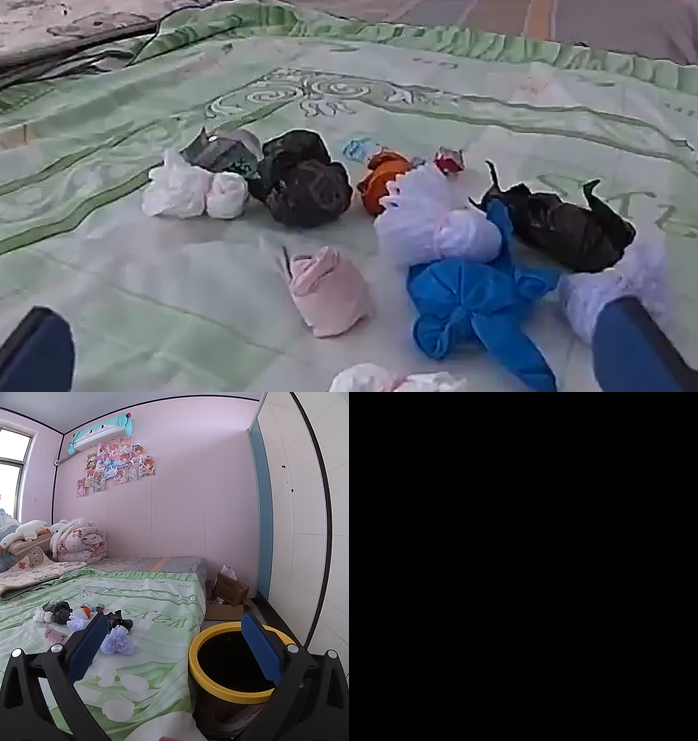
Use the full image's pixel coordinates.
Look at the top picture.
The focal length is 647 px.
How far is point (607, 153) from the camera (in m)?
0.616
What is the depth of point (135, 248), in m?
0.442
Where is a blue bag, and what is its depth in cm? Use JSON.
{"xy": [478, 308], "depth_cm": 33.9}
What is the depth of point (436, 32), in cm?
111.1
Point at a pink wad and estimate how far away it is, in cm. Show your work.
Pixel: (327, 292)
Endpoints: (309, 253), (349, 331)
Apparent size = sqrt((349 - 309)^2 + (331 - 253)^2) = 88 px
Physical size: about 5.0 cm
Depth = focal length * physical size / apparent size = 647 * 5.0 / 88 = 36.8 cm
